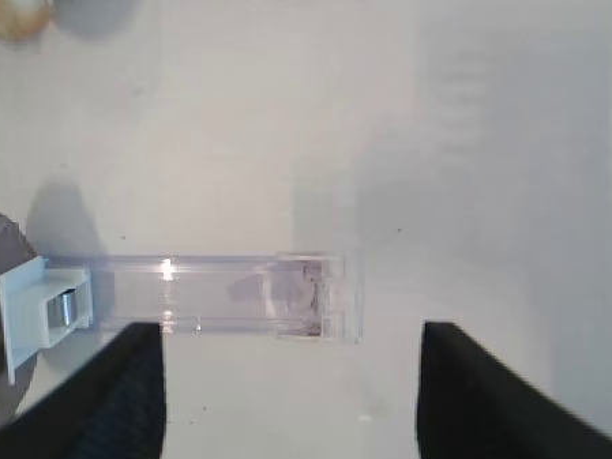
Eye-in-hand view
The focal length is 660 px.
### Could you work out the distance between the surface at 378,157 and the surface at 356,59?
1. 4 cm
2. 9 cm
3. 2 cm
1. 4 cm

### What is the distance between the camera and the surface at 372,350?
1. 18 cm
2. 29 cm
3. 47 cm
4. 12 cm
2. 29 cm

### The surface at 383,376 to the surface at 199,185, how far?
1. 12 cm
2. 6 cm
1. 12 cm

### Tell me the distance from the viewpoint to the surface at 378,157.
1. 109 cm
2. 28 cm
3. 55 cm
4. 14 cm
2. 28 cm

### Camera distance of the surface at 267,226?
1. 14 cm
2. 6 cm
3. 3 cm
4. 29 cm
4. 29 cm

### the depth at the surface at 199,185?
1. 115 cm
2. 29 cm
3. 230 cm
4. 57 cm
2. 29 cm

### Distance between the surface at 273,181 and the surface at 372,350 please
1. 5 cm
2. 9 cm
2. 9 cm

